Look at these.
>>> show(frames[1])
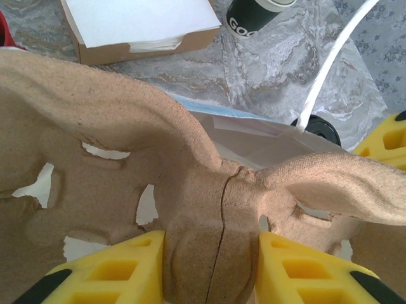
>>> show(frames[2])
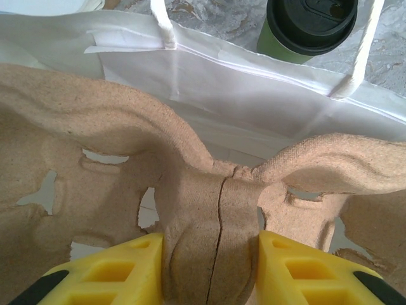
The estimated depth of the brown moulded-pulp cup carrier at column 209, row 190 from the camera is 81 mm.
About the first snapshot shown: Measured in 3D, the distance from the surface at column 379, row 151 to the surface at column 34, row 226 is 157 mm.
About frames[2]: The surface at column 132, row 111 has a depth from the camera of 73 mm.
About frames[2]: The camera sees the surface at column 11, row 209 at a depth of 95 mm.
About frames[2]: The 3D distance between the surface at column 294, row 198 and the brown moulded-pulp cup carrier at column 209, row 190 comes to 41 mm.
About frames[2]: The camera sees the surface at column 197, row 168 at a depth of 76 mm.
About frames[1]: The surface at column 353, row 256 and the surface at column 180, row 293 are 96 mm apart.
